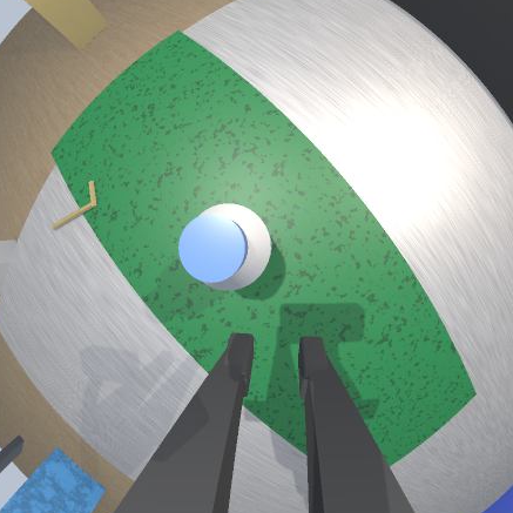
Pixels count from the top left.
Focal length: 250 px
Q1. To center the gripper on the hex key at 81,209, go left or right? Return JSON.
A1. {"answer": "left"}

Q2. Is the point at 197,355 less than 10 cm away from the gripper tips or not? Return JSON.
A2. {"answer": false}

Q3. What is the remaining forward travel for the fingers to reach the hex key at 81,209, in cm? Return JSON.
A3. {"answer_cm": 14.0}

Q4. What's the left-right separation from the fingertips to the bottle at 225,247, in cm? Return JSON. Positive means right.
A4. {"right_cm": -2.2}

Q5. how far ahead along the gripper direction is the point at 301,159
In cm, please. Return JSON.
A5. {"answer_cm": 16.7}

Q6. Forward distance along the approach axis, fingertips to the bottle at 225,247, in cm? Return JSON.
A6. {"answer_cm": 2.4}

